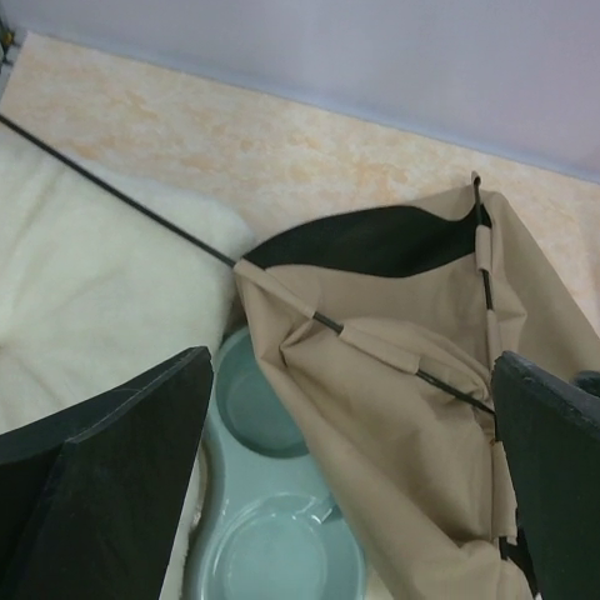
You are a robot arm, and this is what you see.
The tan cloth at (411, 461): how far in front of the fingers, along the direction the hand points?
6.9 cm

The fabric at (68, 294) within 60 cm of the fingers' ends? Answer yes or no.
Yes

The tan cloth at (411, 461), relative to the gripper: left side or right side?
Right

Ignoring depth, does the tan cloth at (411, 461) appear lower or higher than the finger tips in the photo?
Lower

